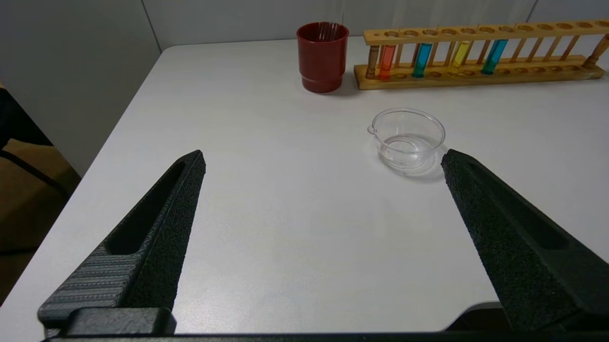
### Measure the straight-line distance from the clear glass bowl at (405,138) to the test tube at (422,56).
0.157 meters

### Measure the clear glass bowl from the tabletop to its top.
0.018 meters

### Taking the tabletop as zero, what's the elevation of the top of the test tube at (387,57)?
0.064 meters

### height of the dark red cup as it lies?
0.083 meters

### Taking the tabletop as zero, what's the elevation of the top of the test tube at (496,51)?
0.066 meters

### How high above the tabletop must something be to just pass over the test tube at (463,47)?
0.062 meters

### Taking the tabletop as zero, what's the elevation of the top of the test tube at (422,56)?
0.064 meters

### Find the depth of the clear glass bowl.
0.419 meters

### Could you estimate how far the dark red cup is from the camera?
0.475 meters

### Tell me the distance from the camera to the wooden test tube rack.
0.550 meters

